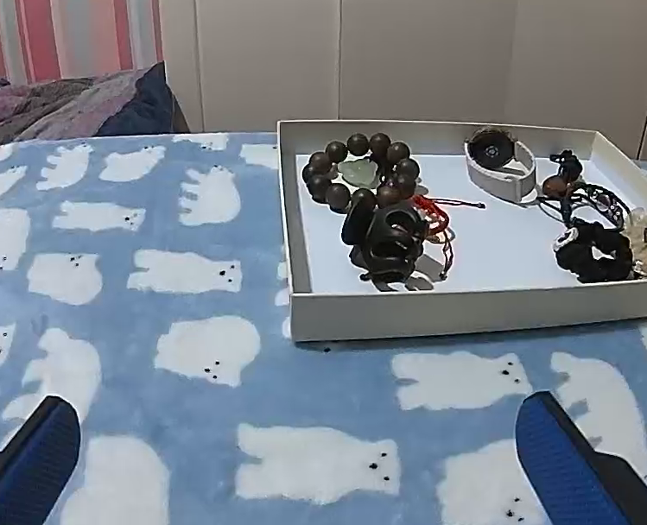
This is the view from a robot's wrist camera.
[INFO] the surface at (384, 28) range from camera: 1.072 m
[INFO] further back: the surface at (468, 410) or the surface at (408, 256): The surface at (408, 256)
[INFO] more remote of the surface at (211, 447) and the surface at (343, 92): The surface at (343, 92)
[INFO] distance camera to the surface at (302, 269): 0.340 m
